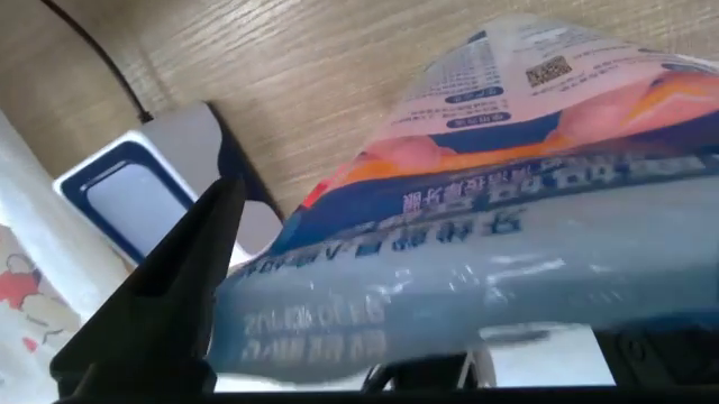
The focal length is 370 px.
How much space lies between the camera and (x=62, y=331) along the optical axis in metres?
0.363

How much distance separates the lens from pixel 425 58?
18.6 centimetres

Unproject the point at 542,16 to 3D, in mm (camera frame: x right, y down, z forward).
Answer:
(84, -83, 165)

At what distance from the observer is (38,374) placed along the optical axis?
1.150 feet

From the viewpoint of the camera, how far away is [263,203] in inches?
9.67

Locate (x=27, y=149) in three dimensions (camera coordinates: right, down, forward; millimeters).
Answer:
(-259, -38, 285)

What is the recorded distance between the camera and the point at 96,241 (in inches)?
11.80

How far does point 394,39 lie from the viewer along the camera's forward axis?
0.612 ft

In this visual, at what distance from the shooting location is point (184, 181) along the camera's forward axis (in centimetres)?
20.4

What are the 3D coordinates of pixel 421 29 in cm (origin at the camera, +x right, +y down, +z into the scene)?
(3.2, -8.4, 18.1)

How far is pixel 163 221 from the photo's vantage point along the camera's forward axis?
0.209 metres

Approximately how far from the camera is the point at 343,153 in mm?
220
